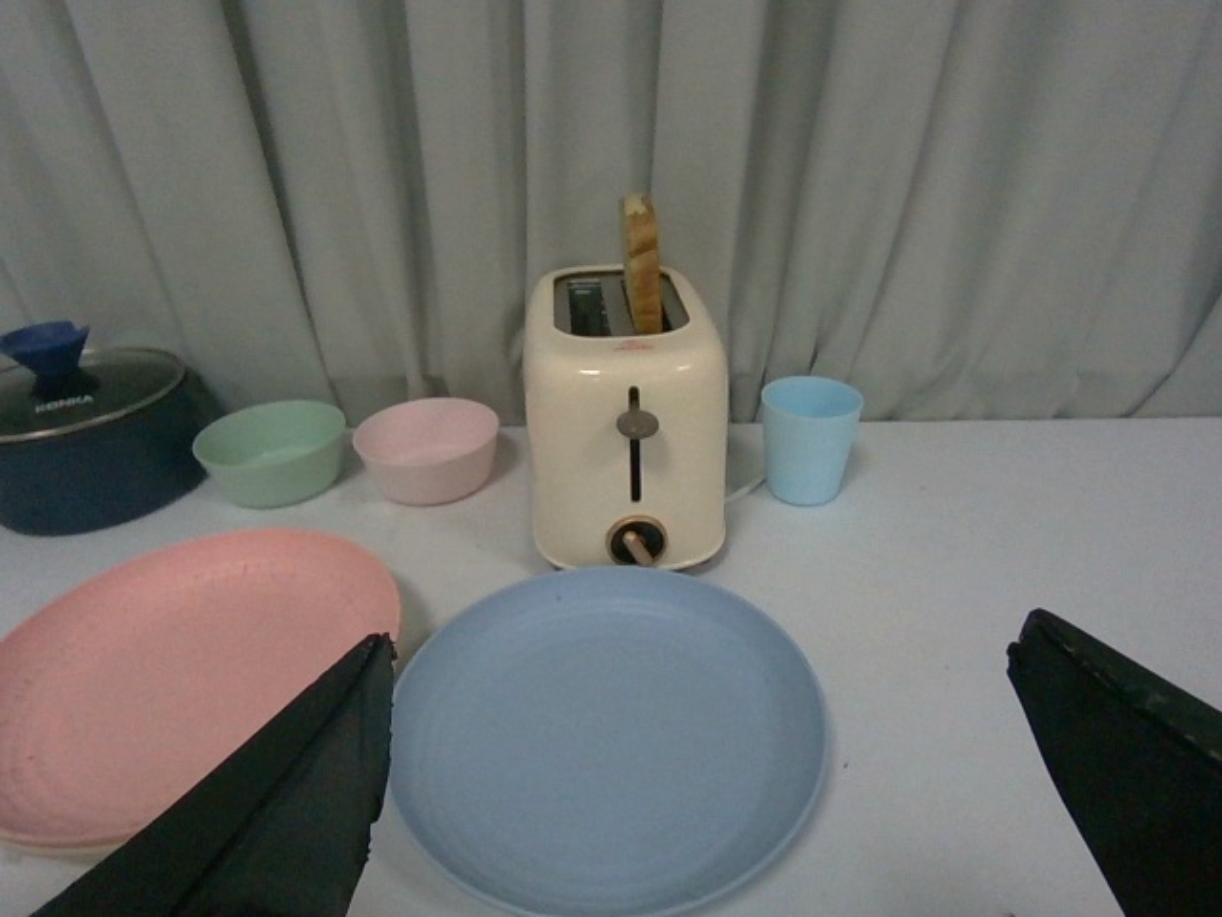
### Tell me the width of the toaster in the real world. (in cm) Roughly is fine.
around 13 cm

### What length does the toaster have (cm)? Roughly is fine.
around 20 cm

